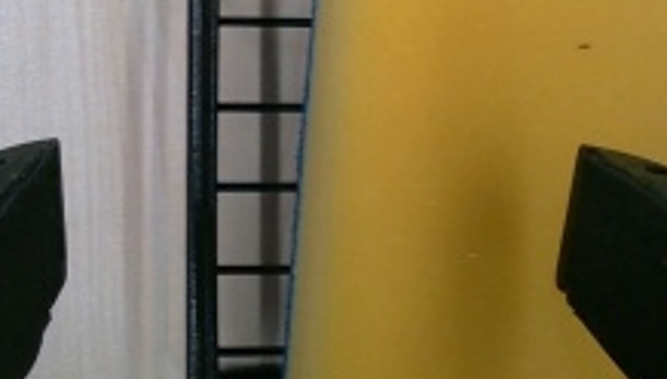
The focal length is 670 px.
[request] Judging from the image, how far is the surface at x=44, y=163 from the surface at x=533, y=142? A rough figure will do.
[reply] 8 centimeters.
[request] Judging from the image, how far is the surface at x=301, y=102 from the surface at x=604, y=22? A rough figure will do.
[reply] 8 centimeters.
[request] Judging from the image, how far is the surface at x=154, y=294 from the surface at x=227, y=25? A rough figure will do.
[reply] 7 centimeters.
